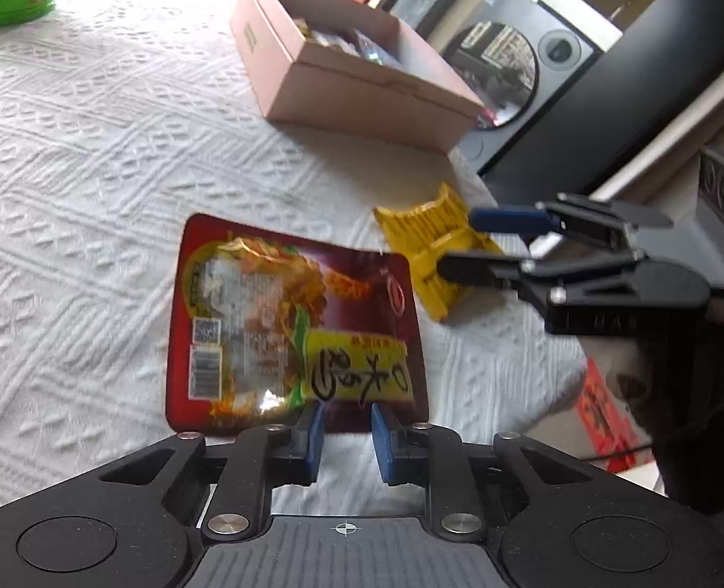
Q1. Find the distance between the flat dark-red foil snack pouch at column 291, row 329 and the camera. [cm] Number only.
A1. 15.2

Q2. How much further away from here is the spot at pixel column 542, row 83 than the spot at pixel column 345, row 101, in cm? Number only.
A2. 100.5

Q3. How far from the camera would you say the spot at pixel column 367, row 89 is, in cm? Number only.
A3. 26.5

